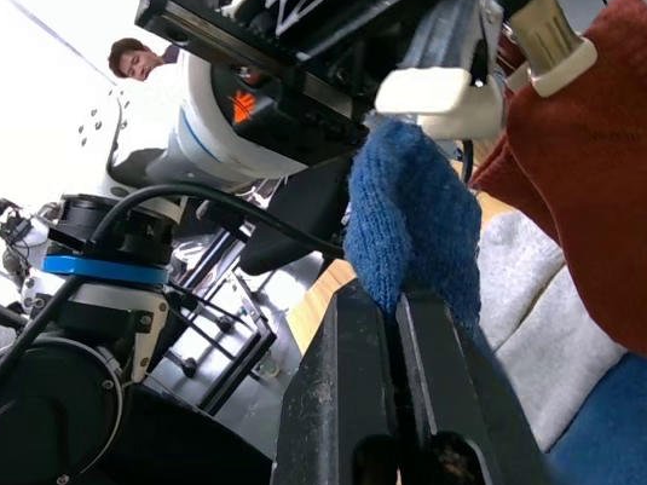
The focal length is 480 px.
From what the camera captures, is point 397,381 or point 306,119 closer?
point 397,381

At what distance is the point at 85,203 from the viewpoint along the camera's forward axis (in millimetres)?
239

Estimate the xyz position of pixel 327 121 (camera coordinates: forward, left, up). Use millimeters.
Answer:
(154, -1, 39)

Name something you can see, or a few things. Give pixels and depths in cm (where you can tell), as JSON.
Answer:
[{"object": "blue sock", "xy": [416, 223], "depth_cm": 10.5}, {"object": "person", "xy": [139, 62]}, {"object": "rust red sock", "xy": [617, 194]}]

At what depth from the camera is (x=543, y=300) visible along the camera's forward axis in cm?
35.4

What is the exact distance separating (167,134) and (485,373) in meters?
0.18

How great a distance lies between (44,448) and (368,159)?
0.706 ft

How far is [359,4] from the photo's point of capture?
0.372 ft

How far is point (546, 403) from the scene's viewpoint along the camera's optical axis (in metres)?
0.30

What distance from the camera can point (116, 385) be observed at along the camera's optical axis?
23.5 cm

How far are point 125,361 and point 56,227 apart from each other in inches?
2.96

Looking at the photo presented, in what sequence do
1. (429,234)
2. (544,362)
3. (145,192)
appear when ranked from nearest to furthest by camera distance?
1. (429,234)
2. (145,192)
3. (544,362)

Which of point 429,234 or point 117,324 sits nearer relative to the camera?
point 429,234

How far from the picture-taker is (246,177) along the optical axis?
0.674 feet

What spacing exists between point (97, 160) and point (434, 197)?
0.20m

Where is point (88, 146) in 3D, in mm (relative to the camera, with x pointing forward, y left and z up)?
(244, 120, 49)

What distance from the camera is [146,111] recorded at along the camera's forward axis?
222mm

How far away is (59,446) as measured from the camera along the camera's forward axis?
8.80 inches
